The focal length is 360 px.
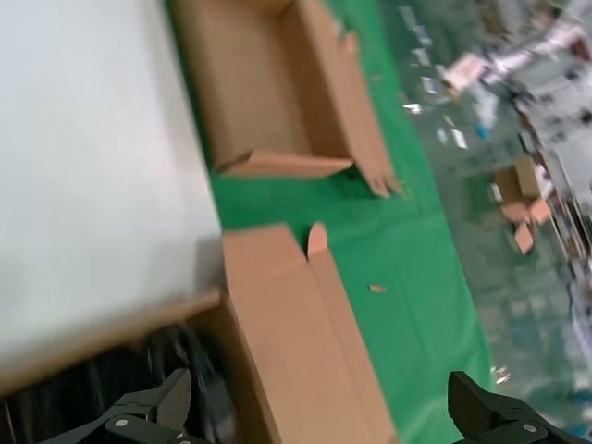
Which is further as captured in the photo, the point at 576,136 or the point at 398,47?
the point at 576,136

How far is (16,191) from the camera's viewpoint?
0.22 meters

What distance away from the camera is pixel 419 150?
30.16 inches

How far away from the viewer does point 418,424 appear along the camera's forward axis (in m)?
0.48

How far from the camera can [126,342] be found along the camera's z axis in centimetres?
20.5

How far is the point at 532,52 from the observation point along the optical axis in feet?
15.06

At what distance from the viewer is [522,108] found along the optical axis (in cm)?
593.3

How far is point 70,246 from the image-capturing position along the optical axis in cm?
23.3

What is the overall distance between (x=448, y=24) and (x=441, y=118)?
197.2cm

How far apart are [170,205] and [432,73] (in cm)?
373.6

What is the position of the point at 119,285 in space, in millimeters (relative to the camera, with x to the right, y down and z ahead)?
(-123, 42, 250)

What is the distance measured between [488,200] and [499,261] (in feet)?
2.08

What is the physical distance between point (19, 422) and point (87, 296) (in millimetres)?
80

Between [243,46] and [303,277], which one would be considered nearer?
[303,277]

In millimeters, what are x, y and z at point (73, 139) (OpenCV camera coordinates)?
(-158, -60, 253)

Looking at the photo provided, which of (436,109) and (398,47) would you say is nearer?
(398,47)

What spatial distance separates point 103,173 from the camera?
262 mm

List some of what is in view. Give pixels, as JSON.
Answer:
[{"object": "cords", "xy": [111, 383]}]
